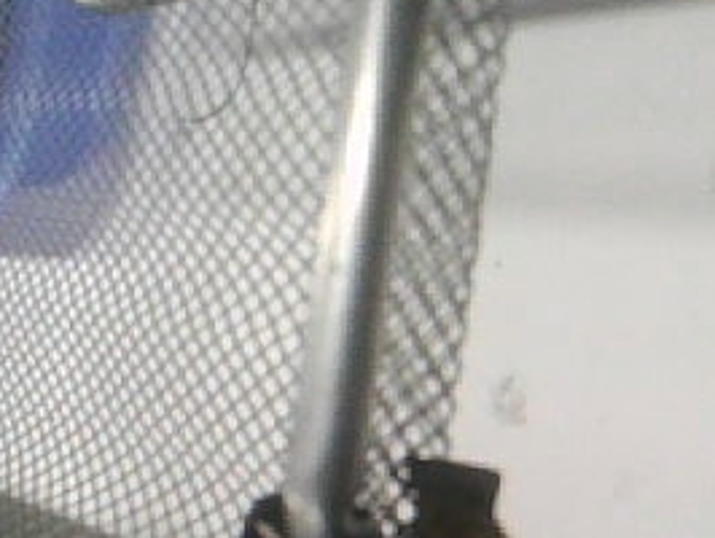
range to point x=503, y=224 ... 26cm
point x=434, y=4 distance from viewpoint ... 10cm
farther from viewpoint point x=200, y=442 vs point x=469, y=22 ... Point x=200, y=442
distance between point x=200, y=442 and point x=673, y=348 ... 9cm
